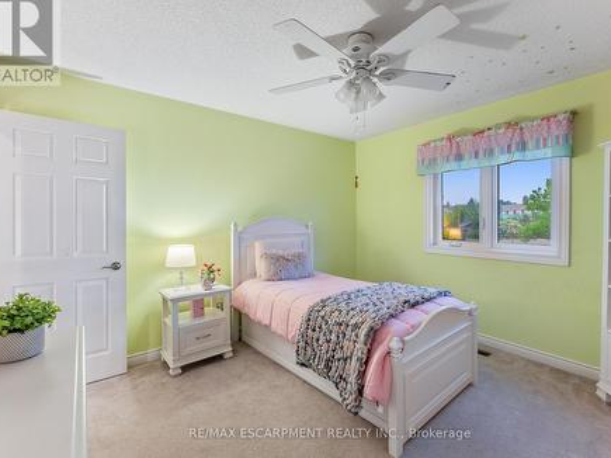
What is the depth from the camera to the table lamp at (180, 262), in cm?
275.2
